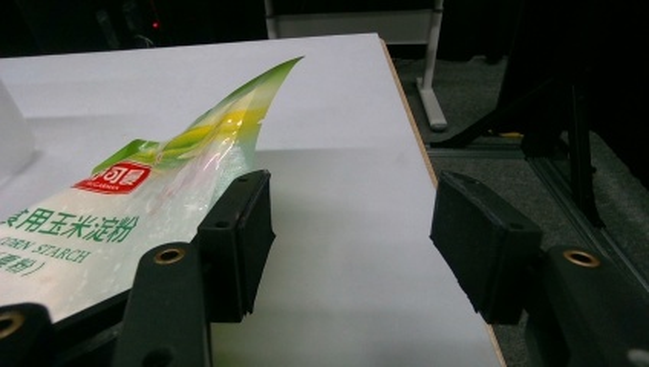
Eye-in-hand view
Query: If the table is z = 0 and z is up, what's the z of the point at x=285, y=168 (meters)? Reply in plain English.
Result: Relative to the table, the height of the point at x=285, y=168 is 0.00 m.
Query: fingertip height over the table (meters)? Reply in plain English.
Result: To bring its tips level with the table, the hand must descend 0.05 m.
